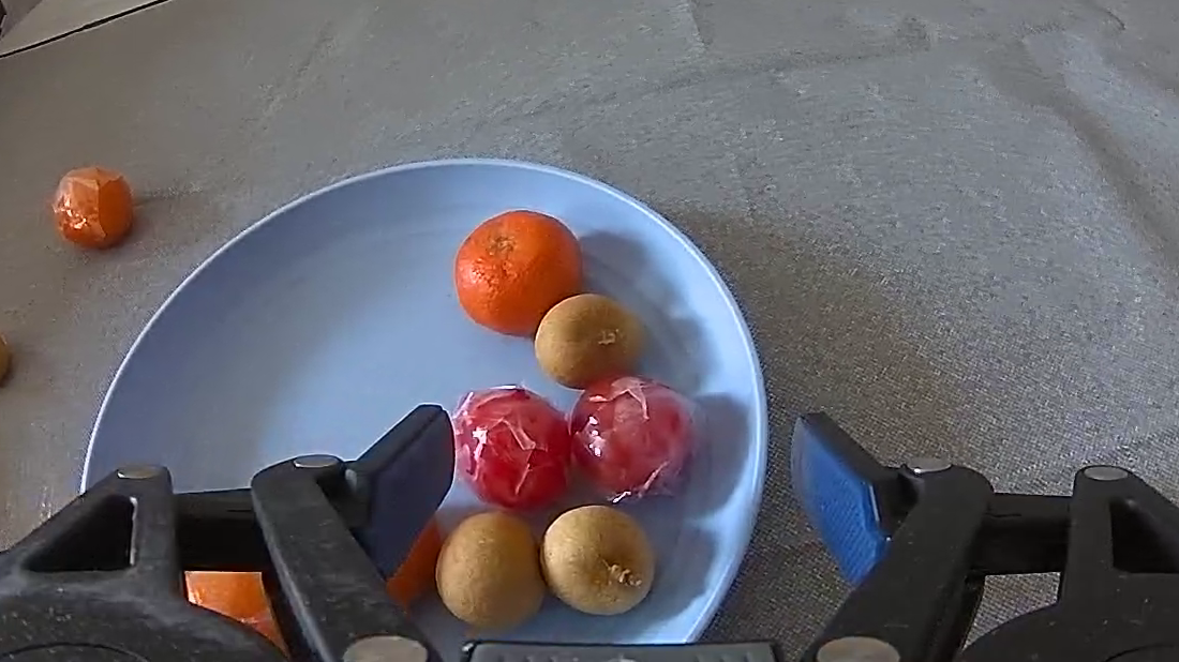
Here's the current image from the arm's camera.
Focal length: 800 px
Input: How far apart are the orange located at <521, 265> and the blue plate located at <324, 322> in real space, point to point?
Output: Looks like 3.0 inches.
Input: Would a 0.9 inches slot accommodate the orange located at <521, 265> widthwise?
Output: No
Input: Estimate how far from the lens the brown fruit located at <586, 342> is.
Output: The camera is 8.4 inches from the brown fruit located at <586, 342>.
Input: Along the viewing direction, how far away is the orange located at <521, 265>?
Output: Estimated at 8.8 inches.
